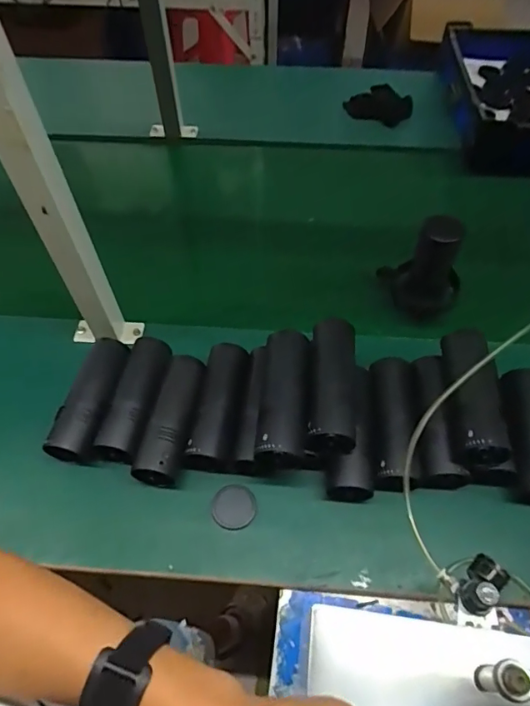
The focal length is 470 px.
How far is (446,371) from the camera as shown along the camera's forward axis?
0.59 metres

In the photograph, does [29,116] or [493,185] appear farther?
[493,185]

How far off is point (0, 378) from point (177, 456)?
32.0 centimetres

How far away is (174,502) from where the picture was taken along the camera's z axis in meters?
0.57

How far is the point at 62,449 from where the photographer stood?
551 millimetres

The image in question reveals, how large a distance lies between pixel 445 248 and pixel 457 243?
0.052 feet

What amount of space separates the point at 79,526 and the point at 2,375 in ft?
0.87

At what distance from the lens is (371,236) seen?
2.701ft

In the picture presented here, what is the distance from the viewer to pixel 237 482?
0.58 m

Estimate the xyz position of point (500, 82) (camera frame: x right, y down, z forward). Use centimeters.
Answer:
(57.7, -66.5, 115.0)

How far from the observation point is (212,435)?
560mm

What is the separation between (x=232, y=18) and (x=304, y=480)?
2325 millimetres

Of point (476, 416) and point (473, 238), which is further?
point (473, 238)

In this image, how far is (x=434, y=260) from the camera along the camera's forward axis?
0.65 m

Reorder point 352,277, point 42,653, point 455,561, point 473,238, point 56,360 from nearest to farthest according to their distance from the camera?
point 42,653, point 455,561, point 56,360, point 352,277, point 473,238

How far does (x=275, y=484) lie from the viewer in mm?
581

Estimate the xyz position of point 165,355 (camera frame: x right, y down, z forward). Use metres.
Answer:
(-0.133, 0.003, 0.627)

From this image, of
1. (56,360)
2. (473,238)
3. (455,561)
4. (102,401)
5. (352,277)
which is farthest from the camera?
(473,238)

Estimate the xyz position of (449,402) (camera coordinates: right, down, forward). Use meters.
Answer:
(0.215, 0.058, 0.545)

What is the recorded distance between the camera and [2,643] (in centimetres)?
28.3

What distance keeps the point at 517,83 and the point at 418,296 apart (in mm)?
810

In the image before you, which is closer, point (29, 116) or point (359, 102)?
point (29, 116)

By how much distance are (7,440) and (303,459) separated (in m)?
0.42
